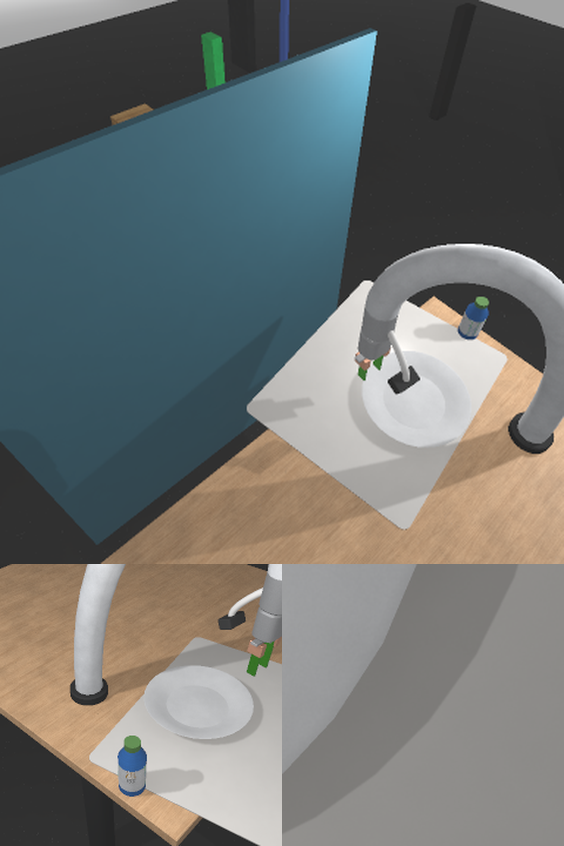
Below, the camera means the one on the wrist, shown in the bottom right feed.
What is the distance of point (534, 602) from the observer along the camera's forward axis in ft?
0.626

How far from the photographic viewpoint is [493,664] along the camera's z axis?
196 millimetres

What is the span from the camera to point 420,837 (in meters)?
0.215

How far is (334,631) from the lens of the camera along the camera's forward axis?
0.161m

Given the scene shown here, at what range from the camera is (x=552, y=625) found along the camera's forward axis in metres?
0.194

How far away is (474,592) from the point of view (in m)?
0.187
